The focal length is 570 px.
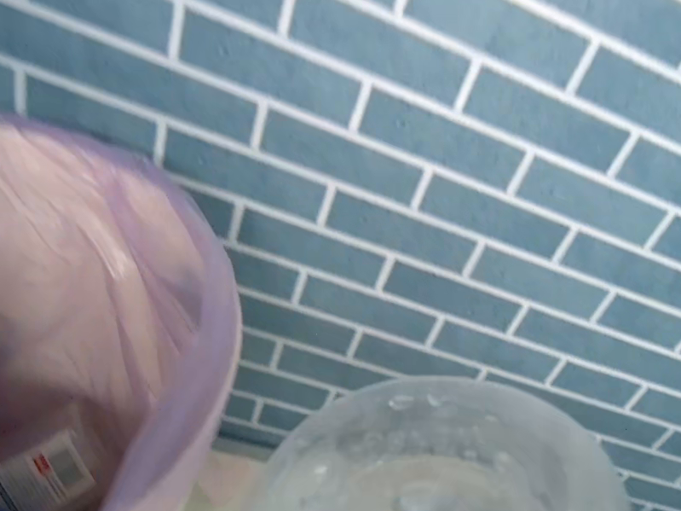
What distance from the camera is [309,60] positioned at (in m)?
0.395

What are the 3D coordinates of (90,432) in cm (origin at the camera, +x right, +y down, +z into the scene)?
(-17.3, 11.9, 44.7)

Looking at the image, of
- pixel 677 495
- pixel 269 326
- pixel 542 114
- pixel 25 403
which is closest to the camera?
pixel 542 114

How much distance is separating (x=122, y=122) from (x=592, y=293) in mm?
390

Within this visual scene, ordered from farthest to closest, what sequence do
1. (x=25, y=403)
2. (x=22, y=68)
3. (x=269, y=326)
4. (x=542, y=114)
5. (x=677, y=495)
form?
(x=677, y=495)
(x=269, y=326)
(x=25, y=403)
(x=22, y=68)
(x=542, y=114)

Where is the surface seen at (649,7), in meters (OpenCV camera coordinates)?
(0.197, -0.147, 0.339)

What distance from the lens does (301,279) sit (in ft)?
1.645

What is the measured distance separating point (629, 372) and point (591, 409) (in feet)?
0.196

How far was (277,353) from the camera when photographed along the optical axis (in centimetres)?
55.4

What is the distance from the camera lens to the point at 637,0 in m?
0.339

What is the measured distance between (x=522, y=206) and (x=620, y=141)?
8.5cm

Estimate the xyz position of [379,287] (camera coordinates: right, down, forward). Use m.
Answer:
(0.037, 0.028, 0.495)

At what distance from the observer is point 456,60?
379mm

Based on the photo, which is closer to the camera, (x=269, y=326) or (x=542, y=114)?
(x=542, y=114)

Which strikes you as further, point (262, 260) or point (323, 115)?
point (262, 260)

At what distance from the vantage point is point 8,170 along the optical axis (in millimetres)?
374

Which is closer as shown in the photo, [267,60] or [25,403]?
[267,60]

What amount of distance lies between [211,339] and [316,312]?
9.79 inches

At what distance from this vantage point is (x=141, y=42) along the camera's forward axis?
40.7 cm

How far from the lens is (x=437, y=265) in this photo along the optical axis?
0.475 metres

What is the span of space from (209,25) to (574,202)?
0.935ft

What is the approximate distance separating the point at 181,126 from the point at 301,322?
18.7 cm

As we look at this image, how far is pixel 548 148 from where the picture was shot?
0.403m
